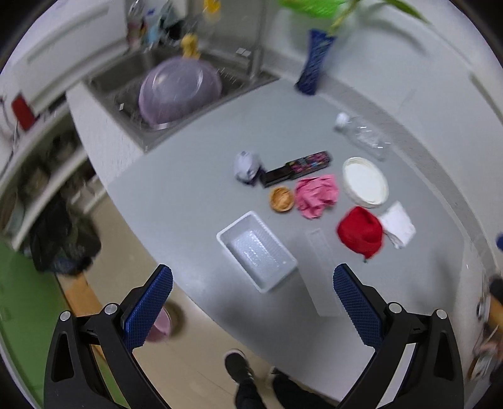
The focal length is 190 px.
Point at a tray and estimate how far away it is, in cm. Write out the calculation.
Location: (256, 250)
Edge pixels: (233, 222), (282, 282)
Size in the image = sqrt((282 - 233)**2 + (282 - 222)**2) = 77 px
Physical size ~ 8.6 cm
Distance from the camera = focal length * physical size / size in the image = 190 * 8.6 / 77 = 21.2 cm
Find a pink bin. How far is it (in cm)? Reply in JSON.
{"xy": [160, 324], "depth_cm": 80.9}
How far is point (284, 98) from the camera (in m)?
0.385
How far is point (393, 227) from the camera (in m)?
0.253
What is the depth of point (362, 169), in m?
0.305
